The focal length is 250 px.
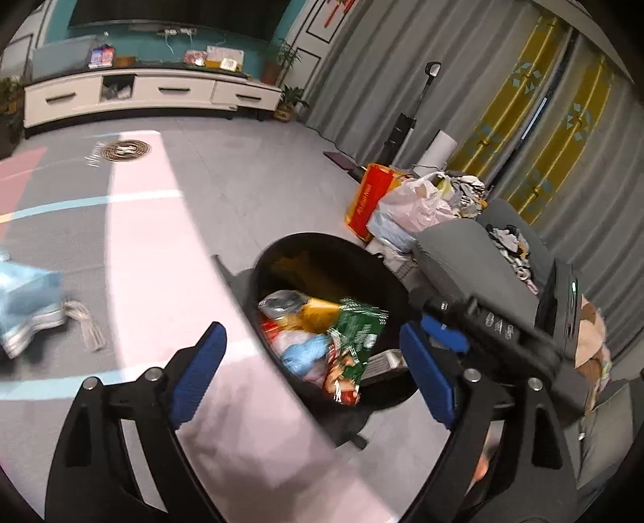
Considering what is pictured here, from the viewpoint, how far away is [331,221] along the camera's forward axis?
1.22 m

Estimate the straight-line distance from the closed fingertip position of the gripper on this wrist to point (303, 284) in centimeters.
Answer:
19.7

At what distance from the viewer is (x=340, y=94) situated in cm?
199.3

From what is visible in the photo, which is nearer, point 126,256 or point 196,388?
point 196,388

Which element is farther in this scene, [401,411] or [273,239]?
[273,239]

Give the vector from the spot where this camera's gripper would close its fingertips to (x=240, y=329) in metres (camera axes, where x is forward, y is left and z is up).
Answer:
(0.062, 0.059, -0.023)

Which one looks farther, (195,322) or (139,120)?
(139,120)

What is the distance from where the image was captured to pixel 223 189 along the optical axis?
1.03 meters

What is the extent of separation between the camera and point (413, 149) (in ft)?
5.53

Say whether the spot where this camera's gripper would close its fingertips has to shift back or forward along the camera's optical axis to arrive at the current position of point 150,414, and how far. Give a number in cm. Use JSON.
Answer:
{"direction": "back", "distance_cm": 8.2}

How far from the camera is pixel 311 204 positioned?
125.4 cm

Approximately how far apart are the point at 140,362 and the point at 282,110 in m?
2.39

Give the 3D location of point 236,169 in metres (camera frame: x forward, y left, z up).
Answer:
(1.191, 0.391, 0.469)

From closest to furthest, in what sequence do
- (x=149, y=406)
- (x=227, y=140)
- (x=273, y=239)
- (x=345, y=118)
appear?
(x=149, y=406)
(x=273, y=239)
(x=227, y=140)
(x=345, y=118)

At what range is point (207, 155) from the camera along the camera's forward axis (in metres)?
1.18

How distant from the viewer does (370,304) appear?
1.123 feet

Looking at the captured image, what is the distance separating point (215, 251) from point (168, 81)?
133.3 centimetres

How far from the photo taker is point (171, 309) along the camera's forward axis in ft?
0.57

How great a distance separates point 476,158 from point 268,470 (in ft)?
6.29

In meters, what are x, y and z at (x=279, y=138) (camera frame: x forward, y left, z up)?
(1.763, 0.254, 0.945)

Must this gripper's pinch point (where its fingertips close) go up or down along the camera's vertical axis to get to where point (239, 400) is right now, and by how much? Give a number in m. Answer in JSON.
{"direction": "down", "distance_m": 0.066}

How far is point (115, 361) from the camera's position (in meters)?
0.12

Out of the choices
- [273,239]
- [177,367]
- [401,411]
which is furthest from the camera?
[273,239]

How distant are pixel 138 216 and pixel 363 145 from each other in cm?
213.9

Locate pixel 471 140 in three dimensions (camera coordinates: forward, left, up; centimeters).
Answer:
(134.1, -113.5, 84.6)

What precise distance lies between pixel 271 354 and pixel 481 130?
1905mm

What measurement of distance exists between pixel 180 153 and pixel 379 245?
1106 millimetres
